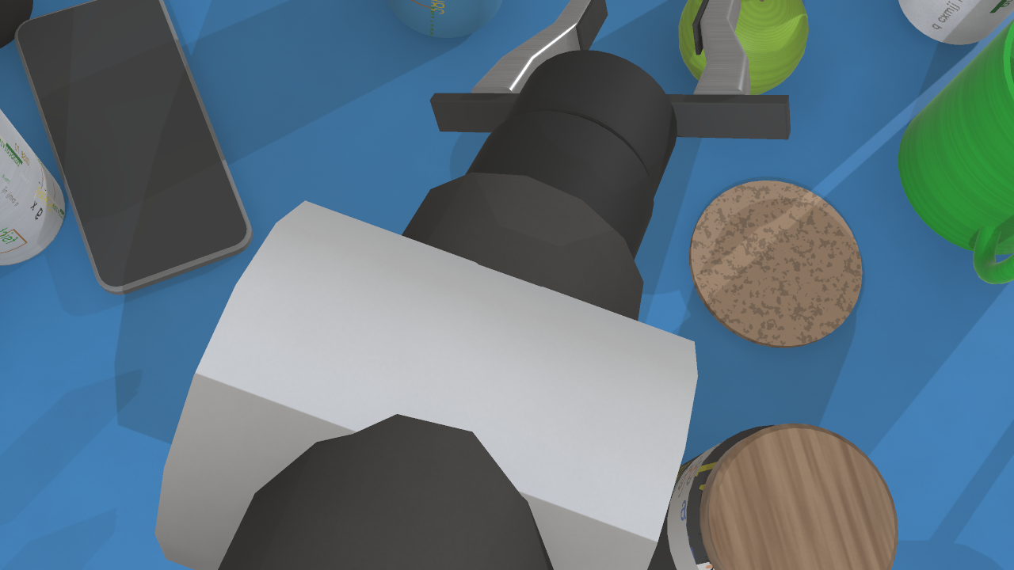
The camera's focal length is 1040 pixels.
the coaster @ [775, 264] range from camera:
20.4 inches.
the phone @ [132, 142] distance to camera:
19.7 inches.
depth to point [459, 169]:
20.5 inches.
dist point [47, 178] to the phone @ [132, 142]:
1.8 inches.
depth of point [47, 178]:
18.5 inches.
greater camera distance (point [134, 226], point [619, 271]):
Point [134, 226].
